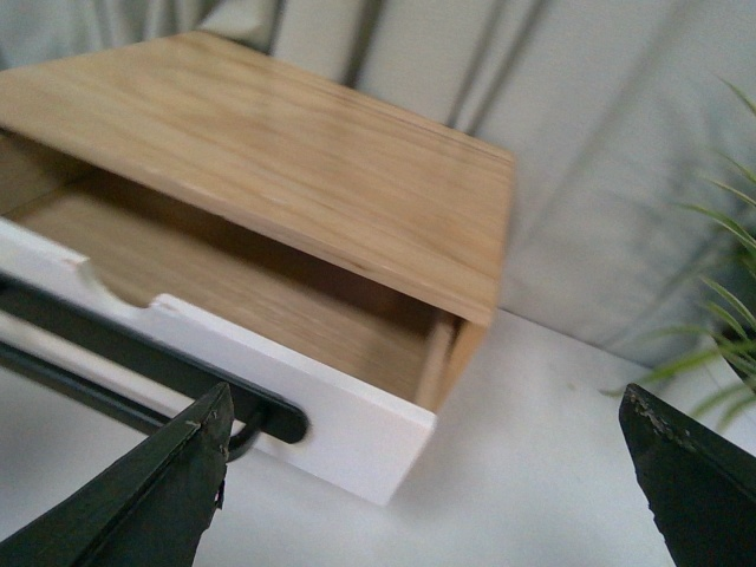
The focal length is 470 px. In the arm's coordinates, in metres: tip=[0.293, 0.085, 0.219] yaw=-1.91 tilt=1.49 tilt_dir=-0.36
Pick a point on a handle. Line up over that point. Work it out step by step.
Handle: at (142, 366)
Where the gripper would land: (341, 561)
Error right in the picture ≈ -0.100 m
Error up in the picture ≈ 0.101 m
Picture right, in the arm's axes = (cos(yaw), sin(yaw)) = (cos(-1.91), sin(-1.91)) = (-0.333, -0.943)
Picture up, in the arm's axes = (-sin(yaw), cos(yaw)) = (0.943, -0.333)
Move = error right * picture right + error up * picture up = -0.100 * (-0.333, -0.943) + 0.101 * (0.943, -0.333) = (0.129, 0.061) m
Target = tip + move = (0.293, 0.085) + (0.129, 0.061) = (0.422, 0.146) m
Length of the move = sqrt(0.129^2 + 0.061^2) = 0.143 m
Already lined up (within 0.02 m)? 0.143 >= 0.02, so no
